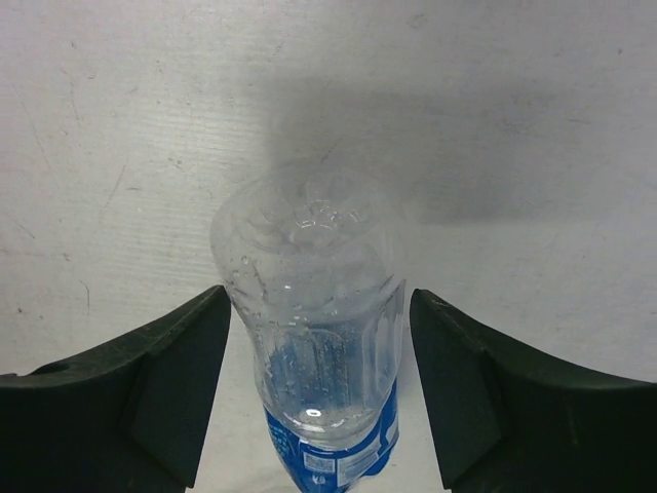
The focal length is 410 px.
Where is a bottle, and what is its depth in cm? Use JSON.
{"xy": [306, 252], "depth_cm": 17.7}
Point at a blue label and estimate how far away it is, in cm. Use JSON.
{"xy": [318, 469], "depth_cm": 17.2}
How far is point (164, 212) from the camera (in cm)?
17.8
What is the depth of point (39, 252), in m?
0.195
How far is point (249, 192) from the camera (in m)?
0.170
